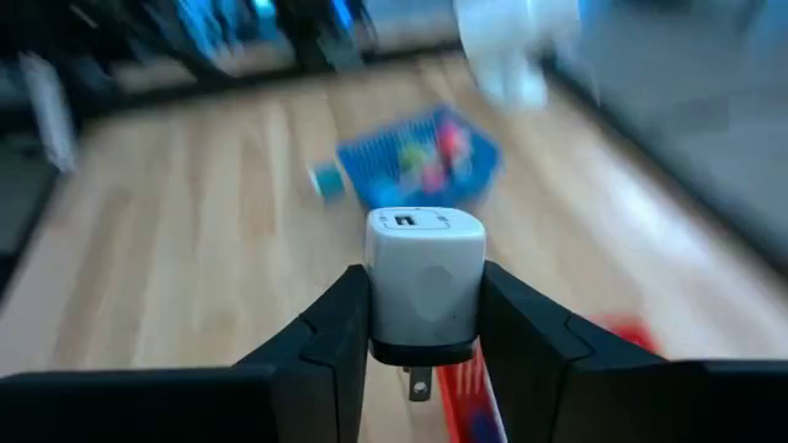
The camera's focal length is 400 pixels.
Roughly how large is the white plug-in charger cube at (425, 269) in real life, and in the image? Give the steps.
True span ≈ 4.1 cm
Endpoints: (425, 207), (425, 364)
Apparent span = 364 − 207 = 157 px
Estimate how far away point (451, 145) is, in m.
0.451
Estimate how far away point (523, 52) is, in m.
0.543
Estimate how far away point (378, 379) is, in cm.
32.7
